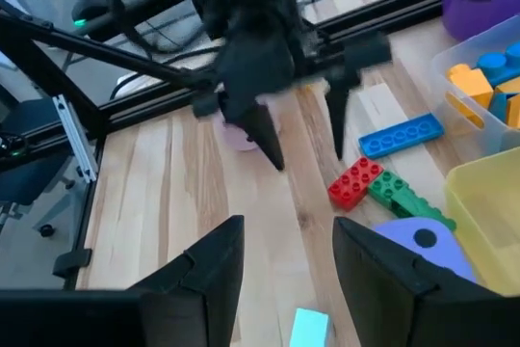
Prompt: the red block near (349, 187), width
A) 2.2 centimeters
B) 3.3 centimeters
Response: B)

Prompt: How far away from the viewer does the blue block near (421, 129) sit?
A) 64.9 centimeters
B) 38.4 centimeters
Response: B)

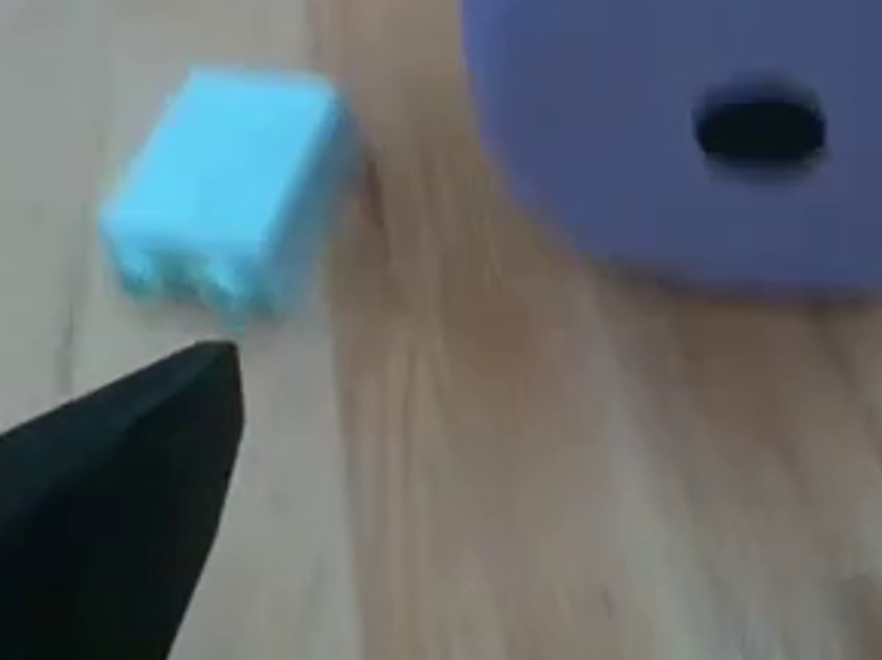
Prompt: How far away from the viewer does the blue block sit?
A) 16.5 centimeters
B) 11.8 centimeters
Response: A)

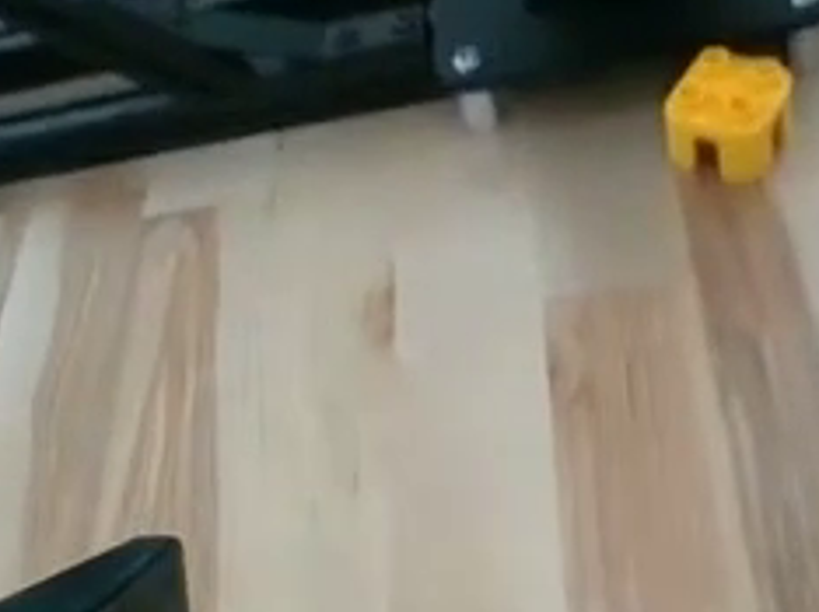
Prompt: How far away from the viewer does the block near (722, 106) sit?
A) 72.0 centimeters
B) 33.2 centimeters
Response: B)

